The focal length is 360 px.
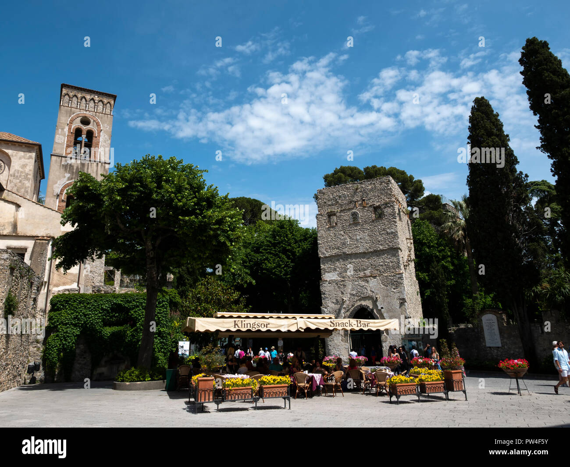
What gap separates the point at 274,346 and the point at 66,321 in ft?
57.2

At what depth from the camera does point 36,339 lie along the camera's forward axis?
1961 cm

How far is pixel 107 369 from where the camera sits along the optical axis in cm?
2031

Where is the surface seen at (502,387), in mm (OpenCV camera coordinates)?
(8090, 5755, 13414)

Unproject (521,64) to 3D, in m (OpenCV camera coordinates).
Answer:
(12.67, -9.04, 19.27)

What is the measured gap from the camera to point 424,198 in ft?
149

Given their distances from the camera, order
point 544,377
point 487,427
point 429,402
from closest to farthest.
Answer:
point 487,427, point 429,402, point 544,377

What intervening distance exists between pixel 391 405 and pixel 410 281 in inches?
631

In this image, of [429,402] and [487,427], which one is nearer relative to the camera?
[487,427]

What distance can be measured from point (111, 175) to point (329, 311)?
1679 cm

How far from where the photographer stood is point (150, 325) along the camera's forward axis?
575 inches

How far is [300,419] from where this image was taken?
26.0 ft

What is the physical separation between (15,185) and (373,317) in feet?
92.0

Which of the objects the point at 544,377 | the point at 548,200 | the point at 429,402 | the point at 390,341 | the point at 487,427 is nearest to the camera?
the point at 487,427

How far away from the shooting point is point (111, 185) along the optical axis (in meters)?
14.1

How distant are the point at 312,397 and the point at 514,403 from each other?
5884 millimetres

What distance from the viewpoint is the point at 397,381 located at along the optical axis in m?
10.4

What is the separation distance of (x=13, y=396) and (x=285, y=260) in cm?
2053

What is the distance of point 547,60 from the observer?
18297 millimetres

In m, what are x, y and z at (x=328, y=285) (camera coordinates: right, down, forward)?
(3.11, 3.77, 25.92)

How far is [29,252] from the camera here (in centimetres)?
2070

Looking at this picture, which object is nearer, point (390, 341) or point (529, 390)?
point (529, 390)
